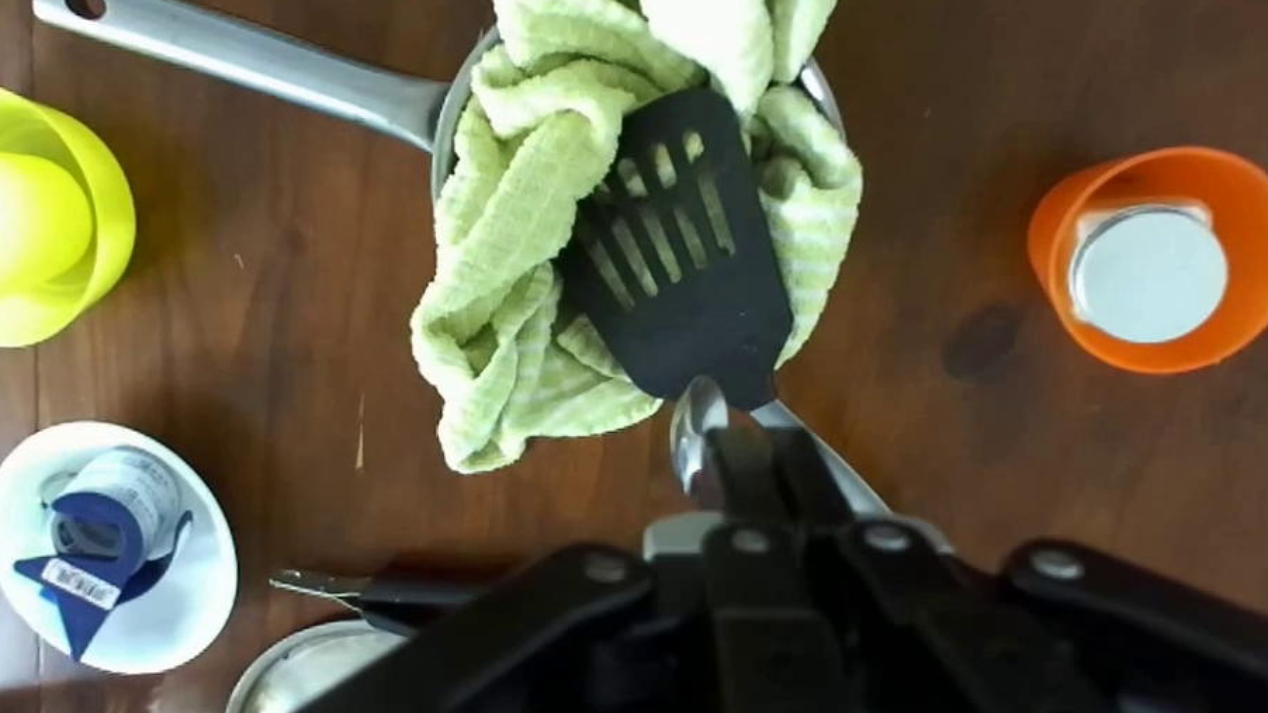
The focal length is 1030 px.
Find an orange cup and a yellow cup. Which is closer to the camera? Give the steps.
Orange cup: at (1261, 291), depth: about 35.0 cm
Yellow cup: at (13, 222), depth: about 44.1 cm
Depths: 35.0 < 44.1
Closer: orange cup
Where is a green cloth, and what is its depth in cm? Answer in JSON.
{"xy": [555, 238], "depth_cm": 36.8}
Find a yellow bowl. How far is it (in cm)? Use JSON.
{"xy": [101, 187], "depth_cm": 46.7}
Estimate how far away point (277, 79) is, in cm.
38.4
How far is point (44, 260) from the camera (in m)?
0.47
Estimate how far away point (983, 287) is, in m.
0.44
